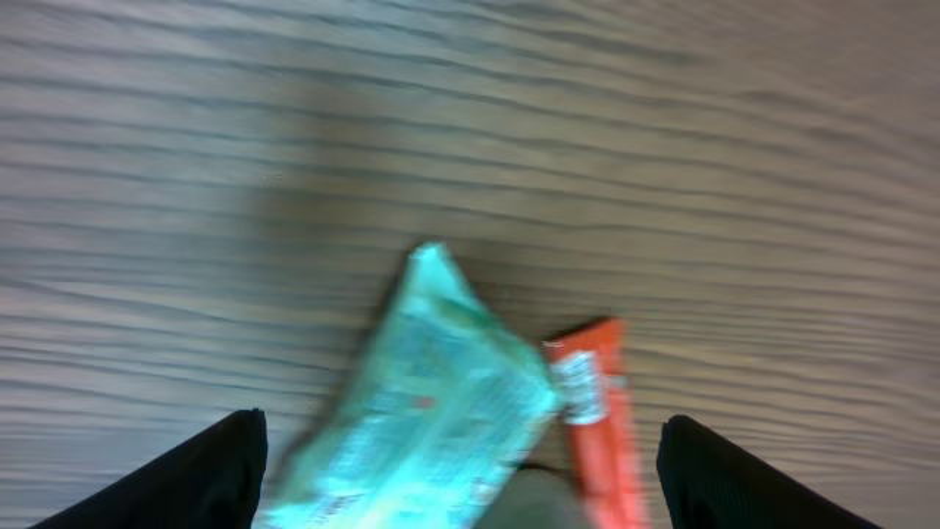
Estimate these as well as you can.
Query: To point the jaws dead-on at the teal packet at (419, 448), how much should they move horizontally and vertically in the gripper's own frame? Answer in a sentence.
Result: The in-plane displacement from the gripper axis to the teal packet at (419, 448) amounts to 0.017 meters left and 0.063 meters down.
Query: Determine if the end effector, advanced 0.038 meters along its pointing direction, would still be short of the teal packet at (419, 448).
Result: yes
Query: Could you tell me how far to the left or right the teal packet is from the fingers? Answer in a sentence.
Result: To be in line with the teal packet, the fingertips should slide 0.017 meters left.
